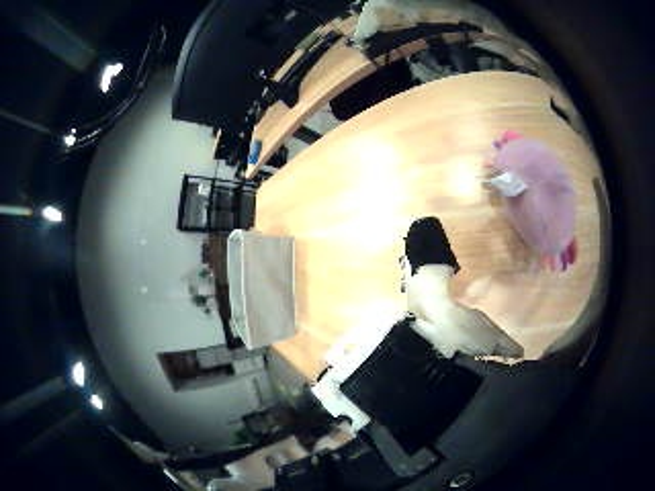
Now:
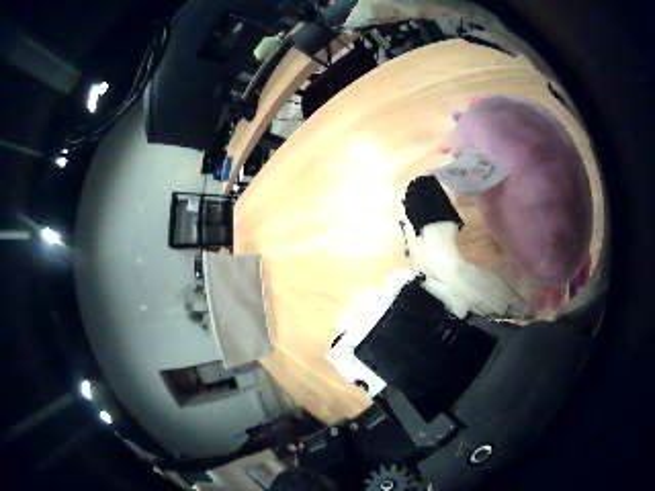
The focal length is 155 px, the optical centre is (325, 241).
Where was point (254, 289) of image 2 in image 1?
[286, 272]
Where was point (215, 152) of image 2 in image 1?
[230, 138]
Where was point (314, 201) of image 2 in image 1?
[367, 190]
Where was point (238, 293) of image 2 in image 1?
[271, 274]
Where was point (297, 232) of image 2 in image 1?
[345, 217]
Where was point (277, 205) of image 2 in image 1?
[320, 191]
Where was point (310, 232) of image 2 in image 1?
[361, 217]
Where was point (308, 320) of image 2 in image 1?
[349, 299]
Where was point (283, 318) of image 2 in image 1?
[317, 299]
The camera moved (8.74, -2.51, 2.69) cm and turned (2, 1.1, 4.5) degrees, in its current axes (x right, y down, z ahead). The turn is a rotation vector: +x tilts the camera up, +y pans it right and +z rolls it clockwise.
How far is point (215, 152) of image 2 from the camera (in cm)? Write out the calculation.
Same point in image 1: (230, 138)
Lens distortion: too large to triangulate
Depth by eye ≈ 173.4 cm
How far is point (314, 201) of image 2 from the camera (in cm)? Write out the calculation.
Same point in image 1: (367, 190)
Lens distortion: small
With the camera's turn undone = (367, 190) rotated by (-2, -1.1, -4.5) degrees = (360, 193)
Shift in x = 360 − 314 = 46 px
Pixels from centre = 360 − 325 = 35 px
Depth = (focal length × move right − pixels from centre × move ahead) ÷ shift = (155 × 8.74 − 35 × 2.69) ÷ 46 = (1354.7 − 94.15) ÷ 46 = 1260.55 ÷ 46 = 27.4 cm
